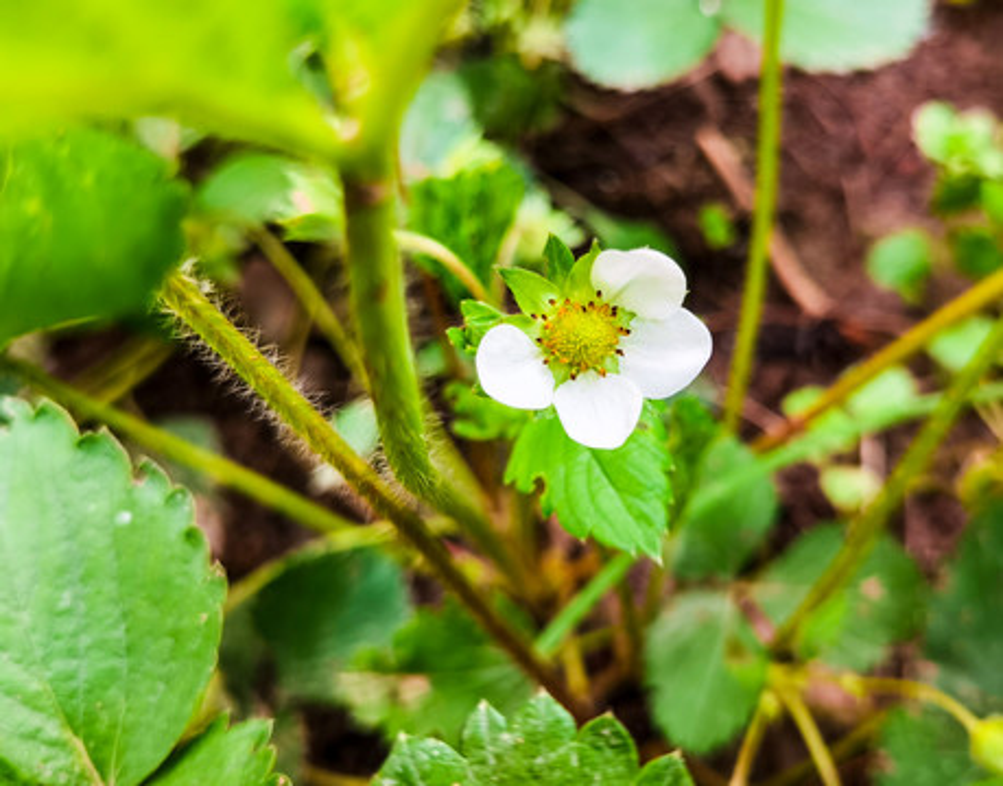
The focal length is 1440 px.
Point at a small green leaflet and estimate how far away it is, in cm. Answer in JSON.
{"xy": [599, 483], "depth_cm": 15.7}
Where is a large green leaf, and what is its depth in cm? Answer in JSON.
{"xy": [851, 608], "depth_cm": 23.3}
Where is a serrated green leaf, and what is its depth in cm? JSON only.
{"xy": [431, 677], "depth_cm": 21.0}
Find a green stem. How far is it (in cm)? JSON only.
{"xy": [348, 468], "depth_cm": 14.7}
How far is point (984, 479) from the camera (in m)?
0.234
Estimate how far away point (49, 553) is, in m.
0.163
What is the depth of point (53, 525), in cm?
16.5
